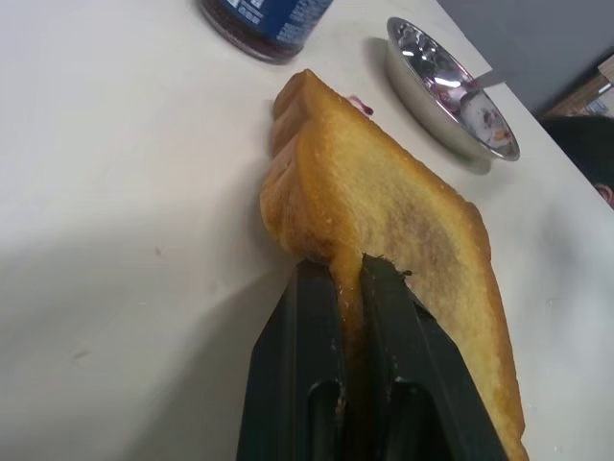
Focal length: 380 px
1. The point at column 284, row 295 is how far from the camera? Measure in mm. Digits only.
81
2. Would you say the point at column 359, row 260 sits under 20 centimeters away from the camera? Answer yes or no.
Yes
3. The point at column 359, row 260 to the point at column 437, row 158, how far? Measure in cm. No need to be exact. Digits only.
20
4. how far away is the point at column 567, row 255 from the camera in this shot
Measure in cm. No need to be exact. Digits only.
32
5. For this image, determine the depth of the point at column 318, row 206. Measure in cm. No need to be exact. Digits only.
9
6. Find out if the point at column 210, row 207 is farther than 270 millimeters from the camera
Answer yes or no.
No
